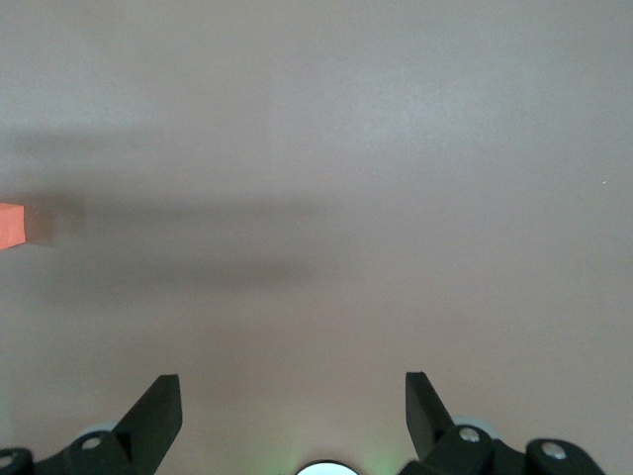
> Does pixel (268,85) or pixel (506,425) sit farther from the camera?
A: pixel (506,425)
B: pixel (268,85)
A
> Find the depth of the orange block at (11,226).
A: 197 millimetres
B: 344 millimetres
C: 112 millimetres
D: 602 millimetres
D
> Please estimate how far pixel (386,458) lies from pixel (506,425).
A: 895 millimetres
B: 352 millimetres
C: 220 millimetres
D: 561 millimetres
C
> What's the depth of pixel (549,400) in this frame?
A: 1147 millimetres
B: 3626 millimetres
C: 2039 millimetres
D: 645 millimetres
D
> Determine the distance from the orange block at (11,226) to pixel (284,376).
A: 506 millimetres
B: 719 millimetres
A
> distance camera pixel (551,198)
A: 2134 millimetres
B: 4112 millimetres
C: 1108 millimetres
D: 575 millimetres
D
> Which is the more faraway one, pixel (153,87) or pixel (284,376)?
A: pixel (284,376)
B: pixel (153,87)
A
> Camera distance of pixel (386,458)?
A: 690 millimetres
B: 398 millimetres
A
